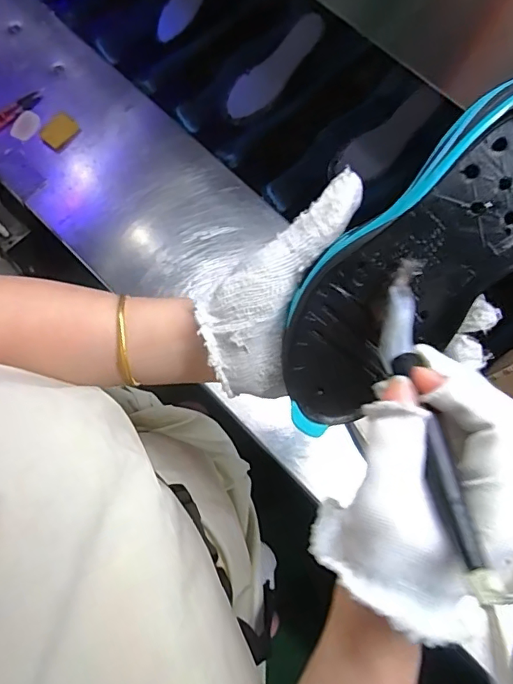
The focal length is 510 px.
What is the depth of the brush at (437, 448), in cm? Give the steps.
Edge pixels: (398, 265), (482, 600)
Actual span across the view ≈ 16.1 cm
Span in pixels = √((482 − 398)² + (600 − 265)²) = 345 px
Depth = focal length × actual span ÷ span in pixels = 510 × 16.1 ÷ 345 = 23.8 cm
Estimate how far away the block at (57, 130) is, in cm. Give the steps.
Edge pixels: (45, 145), (73, 117)
Actual span across the view ≈ 5.6 cm
Span in pixels = √((73 − 45)² + (145 − 117)²) = 40 px
Depth = focal length × actual span ÷ span in pixels = 510 × 5.6 ÷ 40 = 71.4 cm
